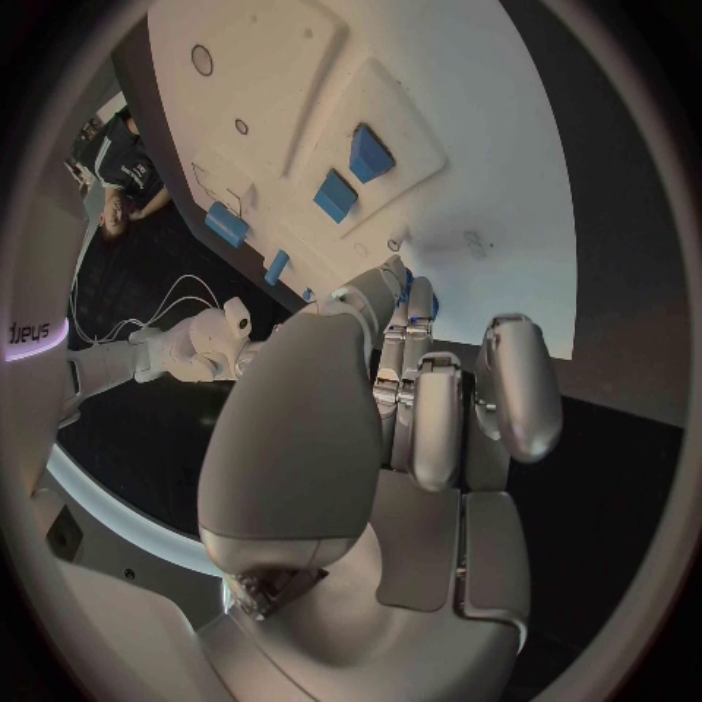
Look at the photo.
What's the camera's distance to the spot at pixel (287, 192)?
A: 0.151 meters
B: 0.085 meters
A
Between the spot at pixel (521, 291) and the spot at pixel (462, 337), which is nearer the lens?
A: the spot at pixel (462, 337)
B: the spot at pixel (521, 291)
B
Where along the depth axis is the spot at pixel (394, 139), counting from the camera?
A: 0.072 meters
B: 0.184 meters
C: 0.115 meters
A
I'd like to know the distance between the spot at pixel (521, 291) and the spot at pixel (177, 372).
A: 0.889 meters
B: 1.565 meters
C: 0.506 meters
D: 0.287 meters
C
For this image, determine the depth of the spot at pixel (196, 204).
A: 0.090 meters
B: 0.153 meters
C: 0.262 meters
C
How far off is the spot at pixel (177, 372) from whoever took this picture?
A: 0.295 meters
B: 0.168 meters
A
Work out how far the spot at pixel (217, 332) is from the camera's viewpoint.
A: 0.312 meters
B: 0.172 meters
A
